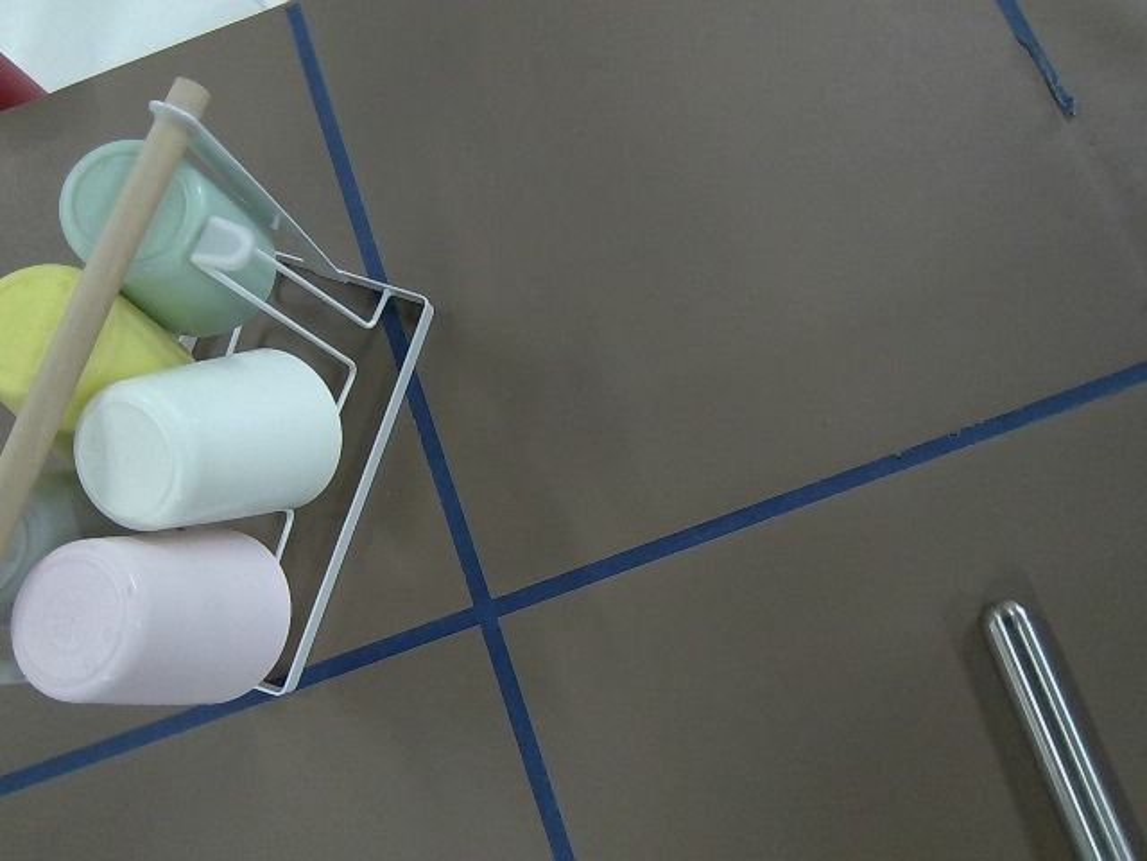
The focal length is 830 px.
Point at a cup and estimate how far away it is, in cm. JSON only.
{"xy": [176, 617], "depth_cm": 30.8}
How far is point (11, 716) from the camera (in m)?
0.45
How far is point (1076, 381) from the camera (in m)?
0.44
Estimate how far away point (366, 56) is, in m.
0.52
